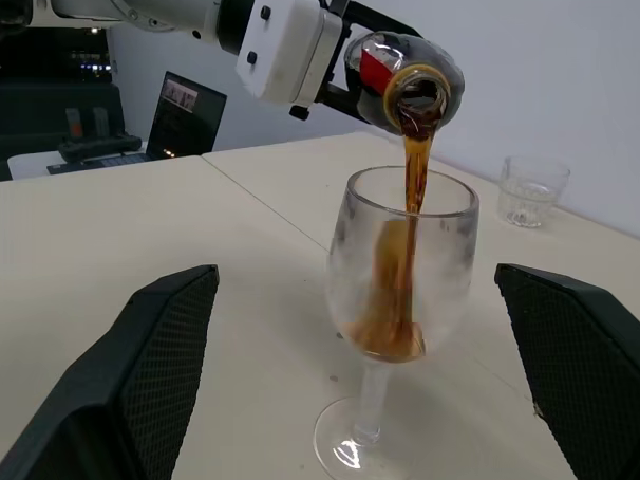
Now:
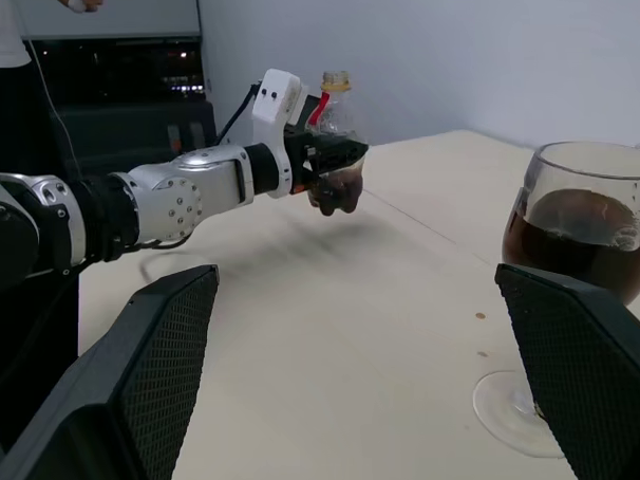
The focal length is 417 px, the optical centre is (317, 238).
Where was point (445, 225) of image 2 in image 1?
[324, 235]
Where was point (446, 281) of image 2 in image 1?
[312, 297]
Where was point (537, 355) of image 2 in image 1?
on the gripper
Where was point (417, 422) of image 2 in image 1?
[248, 463]
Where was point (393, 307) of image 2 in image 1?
[250, 326]
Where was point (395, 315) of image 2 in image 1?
[250, 336]
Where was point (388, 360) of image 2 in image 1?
[231, 389]
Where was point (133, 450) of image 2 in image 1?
on the gripper
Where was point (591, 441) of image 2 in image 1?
on the gripper
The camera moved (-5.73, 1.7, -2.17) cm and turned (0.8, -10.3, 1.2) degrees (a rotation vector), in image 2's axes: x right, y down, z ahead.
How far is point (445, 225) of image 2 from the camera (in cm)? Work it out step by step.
Same point in image 1: (324, 235)
Lens distortion: small
Without the rotation = (324, 235) rotated by (-0.8, 10.3, -1.2) degrees = (400, 240)
Shift in x = 400 - 445 = -45 px
Pixels from centre = 400 - 317 = 83 px
Depth = (focal length * move right - pixels from centre * move ahead) / shift = (417 * (-5.73) - 83 * (-2.17)) / (-45) = (-2389.41 - (-180.11)) / (-45) = -2209.3 / (-45) = 49.1 cm
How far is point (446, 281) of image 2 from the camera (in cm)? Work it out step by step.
Same point in image 1: (312, 297)
Lens distortion: small
Without the rotation = (312, 297) rotated by (-0.8, 10.3, -1.2) degrees = (389, 303)
Shift in x = 389 - 446 = -57 px
Pixels from centre = 389 - 317 = 72 px
Depth = (focal length * move right - pixels from centre * move ahead) / shift = (417 * (-5.73) - 72 * (-2.17)) / (-57) = (-2389.41 - (-156.24)) / (-57) = -2233.17 / (-57) = 39.2 cm
